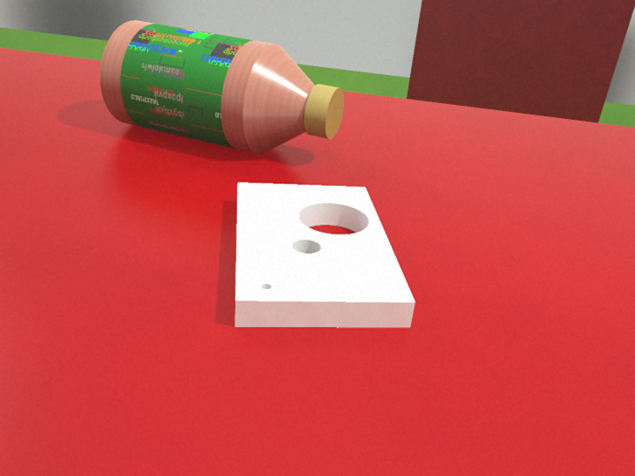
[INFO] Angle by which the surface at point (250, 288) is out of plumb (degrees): 90
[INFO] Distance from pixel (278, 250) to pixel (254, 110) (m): 0.12
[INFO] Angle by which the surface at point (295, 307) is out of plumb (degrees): 0
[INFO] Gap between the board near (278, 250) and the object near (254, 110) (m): 0.05
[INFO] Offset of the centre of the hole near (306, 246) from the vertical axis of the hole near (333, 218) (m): 0.03
